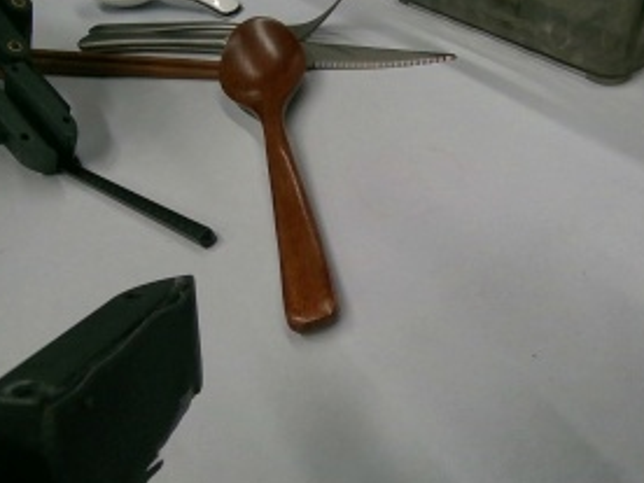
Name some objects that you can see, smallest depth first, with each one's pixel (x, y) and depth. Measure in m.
1. brown wooden spoon: [262, 64], 0.221 m
2. serrated metal knife: [320, 57], 0.254 m
3. serrated metal knife: [320, 54], 0.255 m
4. wooden chopstick: [50, 61], 0.291 m

